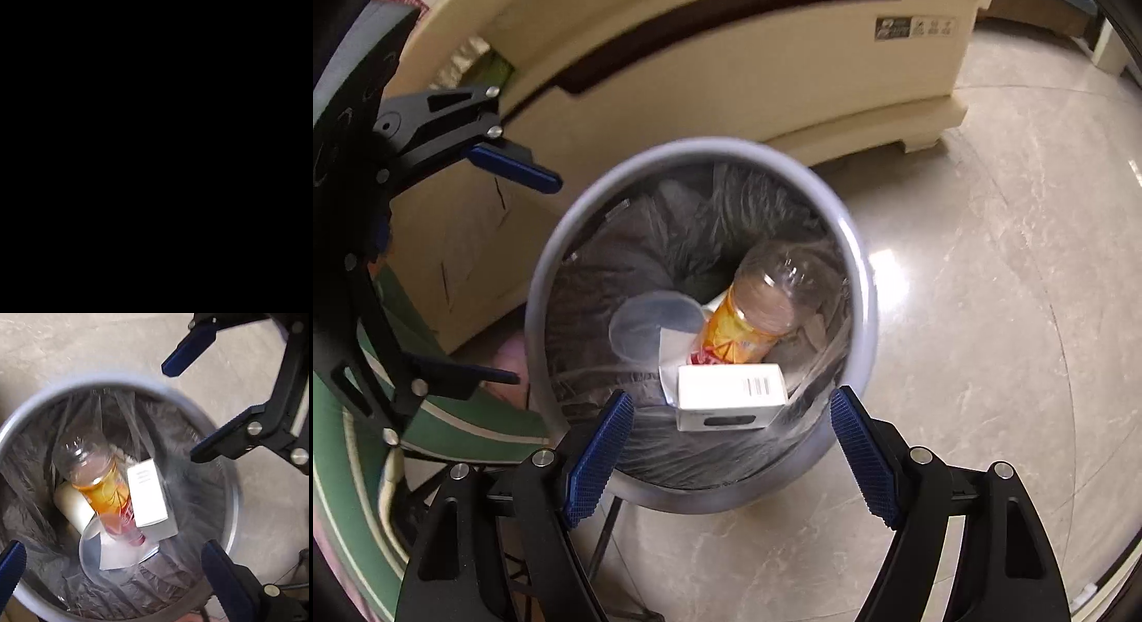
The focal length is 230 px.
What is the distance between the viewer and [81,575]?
24.7 cm

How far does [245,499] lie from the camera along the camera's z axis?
1.637ft

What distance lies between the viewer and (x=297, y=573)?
50.0 centimetres

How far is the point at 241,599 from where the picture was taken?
0.232 ft

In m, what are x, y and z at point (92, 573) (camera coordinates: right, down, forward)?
(-0.081, 0.145, 0.280)

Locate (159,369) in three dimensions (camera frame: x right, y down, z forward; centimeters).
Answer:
(2.1, -24.2, 53.0)

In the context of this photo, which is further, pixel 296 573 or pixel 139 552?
pixel 296 573

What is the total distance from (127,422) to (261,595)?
0.220 meters

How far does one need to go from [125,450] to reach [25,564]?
0.679 ft

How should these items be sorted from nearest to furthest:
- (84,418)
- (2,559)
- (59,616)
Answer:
(2,559), (59,616), (84,418)

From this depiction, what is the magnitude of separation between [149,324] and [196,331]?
20.69 inches

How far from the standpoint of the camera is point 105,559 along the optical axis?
333 mm

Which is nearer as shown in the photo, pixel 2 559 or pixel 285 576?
pixel 2 559

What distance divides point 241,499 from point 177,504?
0.358ft

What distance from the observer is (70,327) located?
0.511 m

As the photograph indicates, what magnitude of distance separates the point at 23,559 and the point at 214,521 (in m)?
0.195

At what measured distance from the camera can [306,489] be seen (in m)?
0.563

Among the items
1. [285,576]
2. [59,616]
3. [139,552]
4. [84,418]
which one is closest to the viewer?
[59,616]

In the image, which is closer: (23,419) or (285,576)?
(23,419)

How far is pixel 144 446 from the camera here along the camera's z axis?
28.7cm

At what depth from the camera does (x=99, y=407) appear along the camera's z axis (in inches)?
8.94

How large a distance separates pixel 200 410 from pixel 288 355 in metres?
0.131

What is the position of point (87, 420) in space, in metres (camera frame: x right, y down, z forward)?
(-0.071, -0.052, 0.236)
